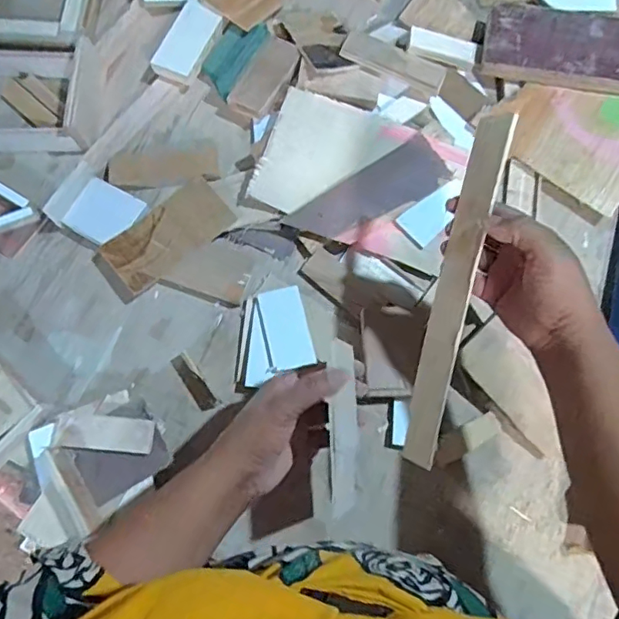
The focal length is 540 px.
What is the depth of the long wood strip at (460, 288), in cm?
41.4
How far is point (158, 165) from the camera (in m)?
0.604
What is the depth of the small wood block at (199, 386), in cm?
54.4
